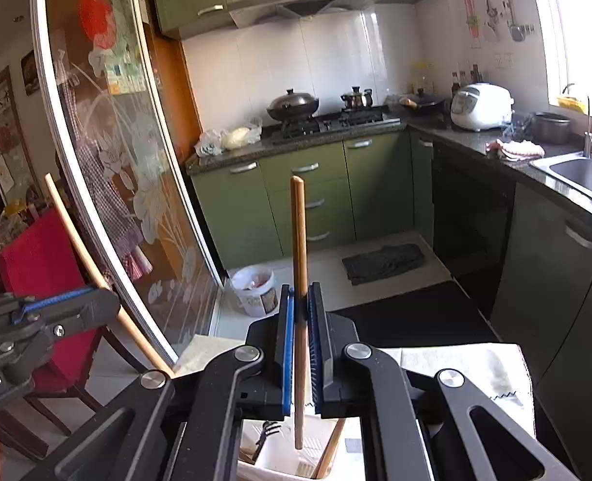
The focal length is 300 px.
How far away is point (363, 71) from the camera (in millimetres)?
1809

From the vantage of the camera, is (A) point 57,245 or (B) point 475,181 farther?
(B) point 475,181

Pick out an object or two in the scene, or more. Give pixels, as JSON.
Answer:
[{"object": "chopstick", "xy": [298, 242]}]

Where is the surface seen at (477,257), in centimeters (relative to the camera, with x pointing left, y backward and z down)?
(-77.7, -111.9, 8.4)

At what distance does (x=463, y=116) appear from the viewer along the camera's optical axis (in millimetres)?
1134

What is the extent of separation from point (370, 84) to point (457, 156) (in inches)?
43.02

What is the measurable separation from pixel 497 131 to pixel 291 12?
1.34m

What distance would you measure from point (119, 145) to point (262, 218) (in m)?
0.95

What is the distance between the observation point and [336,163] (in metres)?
1.59

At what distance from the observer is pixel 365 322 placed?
1.40 m

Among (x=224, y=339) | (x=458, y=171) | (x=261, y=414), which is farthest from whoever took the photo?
(x=458, y=171)

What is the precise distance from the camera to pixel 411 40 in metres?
1.70

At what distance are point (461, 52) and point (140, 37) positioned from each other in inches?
72.07

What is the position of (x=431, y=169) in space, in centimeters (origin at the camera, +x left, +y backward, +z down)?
(-67.0, -134.3, -34.4)

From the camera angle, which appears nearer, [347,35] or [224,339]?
[224,339]

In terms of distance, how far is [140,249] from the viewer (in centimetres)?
99.5

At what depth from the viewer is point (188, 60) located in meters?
1.70

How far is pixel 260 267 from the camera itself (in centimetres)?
168.2
